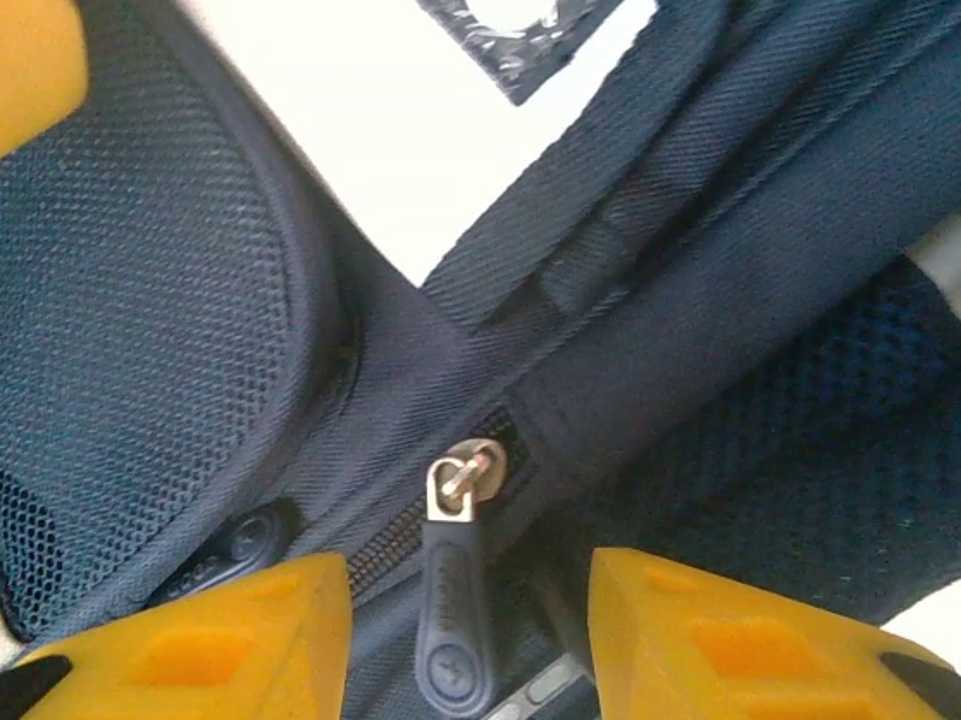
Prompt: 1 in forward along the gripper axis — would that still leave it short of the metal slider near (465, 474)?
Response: no

